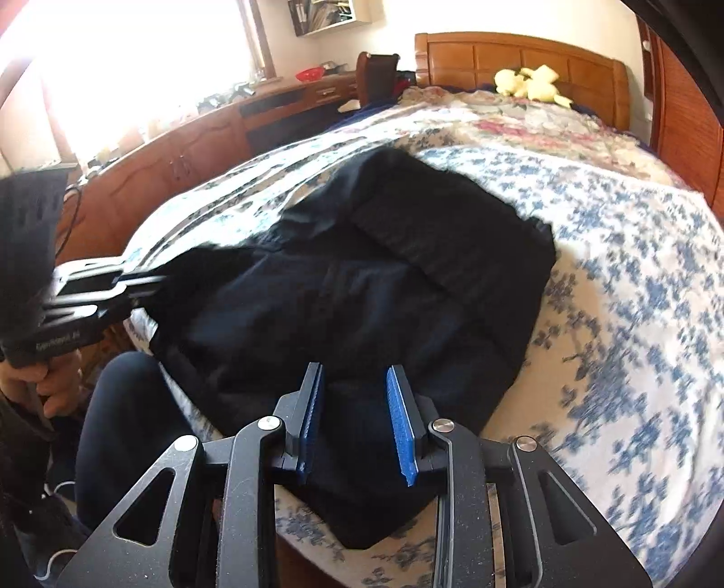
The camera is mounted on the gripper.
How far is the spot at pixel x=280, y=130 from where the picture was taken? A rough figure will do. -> About 133 centimeters
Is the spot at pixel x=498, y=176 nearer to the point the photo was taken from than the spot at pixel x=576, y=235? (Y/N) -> N
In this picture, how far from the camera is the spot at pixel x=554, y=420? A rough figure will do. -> About 14 centimeters
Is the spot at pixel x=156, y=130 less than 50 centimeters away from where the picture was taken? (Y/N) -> N
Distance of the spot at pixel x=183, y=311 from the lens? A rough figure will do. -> About 16 centimeters
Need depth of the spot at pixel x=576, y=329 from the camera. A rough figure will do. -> About 19 centimeters
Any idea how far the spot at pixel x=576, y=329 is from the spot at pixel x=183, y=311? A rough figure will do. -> About 31 centimeters
